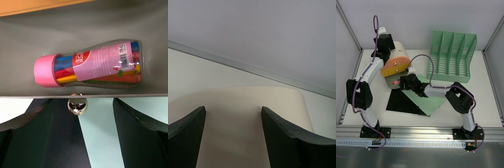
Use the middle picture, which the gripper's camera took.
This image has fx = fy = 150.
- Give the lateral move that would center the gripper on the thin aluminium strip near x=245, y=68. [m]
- The side-to-side move that centers the gripper on the thin aluminium strip near x=245, y=68 is 0.034 metres right.
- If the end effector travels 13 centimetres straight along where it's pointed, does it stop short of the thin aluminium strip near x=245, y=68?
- Yes.
